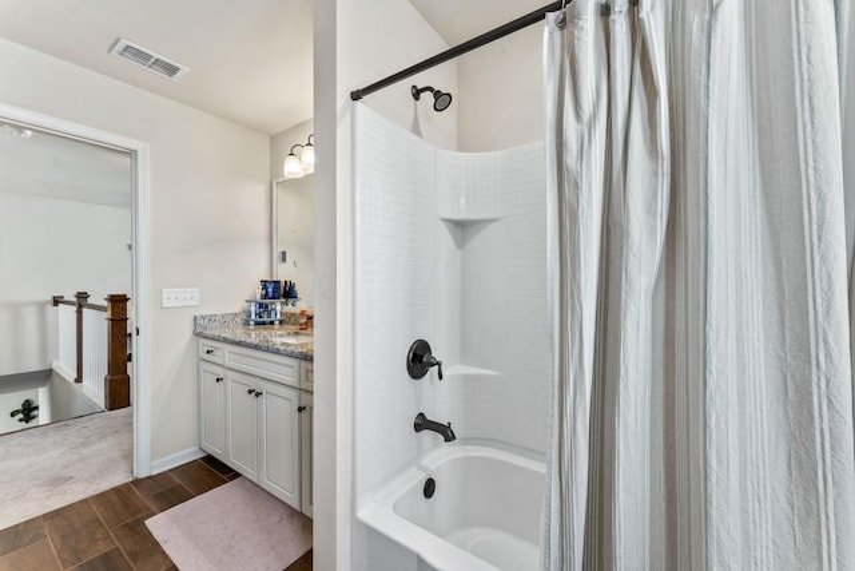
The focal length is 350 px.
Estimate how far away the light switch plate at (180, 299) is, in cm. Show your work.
Edges: (161, 298), (199, 296)
True size ≈ 25.7 cm
Size in pixels = √((199 - 161)² + (298 - 296)²) = 38 px
Distance from the camera = focal length × true size / size in pixels = 350 × 25.7 / 38 = 236.7 cm
